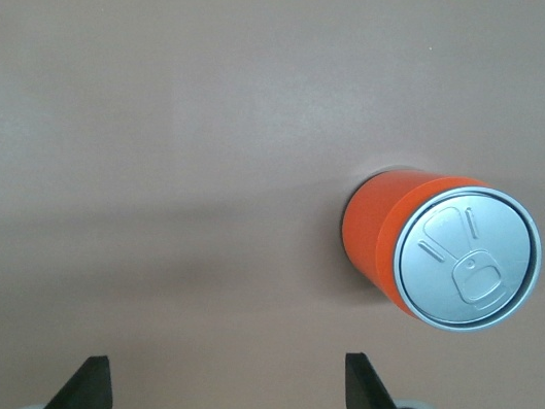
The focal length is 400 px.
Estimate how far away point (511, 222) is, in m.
0.430
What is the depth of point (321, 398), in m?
0.679
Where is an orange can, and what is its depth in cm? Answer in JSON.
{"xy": [448, 244], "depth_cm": 43.1}
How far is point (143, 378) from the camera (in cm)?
66.7
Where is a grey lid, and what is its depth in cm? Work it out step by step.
Position in the image: (469, 248)
Edge pixels: (395, 258), (540, 258)
Span in the image = 540 - 395 = 145 px
True span ≈ 16.1 cm
Distance = focal length × true span / span in the image = 400 × 16.1 / 145 = 44.4 cm
